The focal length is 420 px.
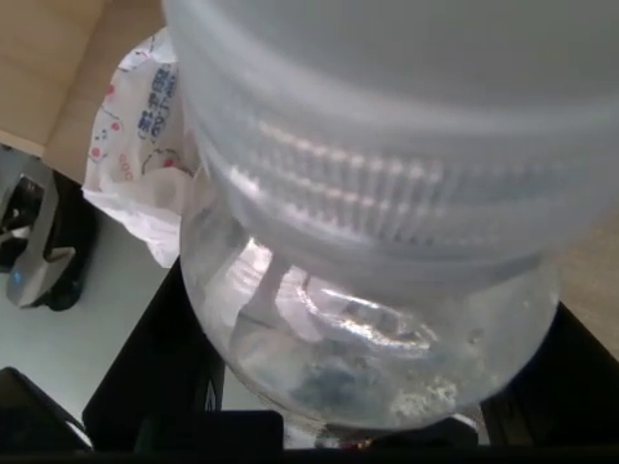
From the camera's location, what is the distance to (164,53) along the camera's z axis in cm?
48.8

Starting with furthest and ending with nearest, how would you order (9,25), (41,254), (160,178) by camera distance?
1. (41,254)
2. (9,25)
3. (160,178)

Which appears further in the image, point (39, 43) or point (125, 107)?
point (39, 43)

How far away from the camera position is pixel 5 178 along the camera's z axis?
2.23 meters

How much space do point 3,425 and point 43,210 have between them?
151.2 cm

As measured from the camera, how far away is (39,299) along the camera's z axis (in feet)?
5.59

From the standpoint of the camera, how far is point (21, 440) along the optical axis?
45.0cm

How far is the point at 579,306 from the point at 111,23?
837 mm

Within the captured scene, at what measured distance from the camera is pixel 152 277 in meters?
1.60

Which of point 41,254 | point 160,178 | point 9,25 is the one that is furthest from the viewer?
point 41,254

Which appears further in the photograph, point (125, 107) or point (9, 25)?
point (9, 25)

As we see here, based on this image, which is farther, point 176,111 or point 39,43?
point 39,43

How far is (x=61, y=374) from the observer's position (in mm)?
1743

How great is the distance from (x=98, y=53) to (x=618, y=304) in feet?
2.77

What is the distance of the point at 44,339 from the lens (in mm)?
1858

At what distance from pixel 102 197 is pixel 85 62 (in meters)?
0.45

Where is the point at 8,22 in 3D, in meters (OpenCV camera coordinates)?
(-0.497, -0.346, 0.673)

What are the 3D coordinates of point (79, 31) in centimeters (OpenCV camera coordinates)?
(-42.3, -36.9, 75.4)

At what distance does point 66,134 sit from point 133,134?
0.28 meters

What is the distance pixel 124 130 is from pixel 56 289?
1492mm

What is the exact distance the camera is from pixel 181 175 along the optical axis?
521mm

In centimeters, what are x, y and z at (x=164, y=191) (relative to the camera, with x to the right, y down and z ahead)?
(-18.2, -5.1, 52.3)

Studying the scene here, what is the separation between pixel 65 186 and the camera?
1.72 m
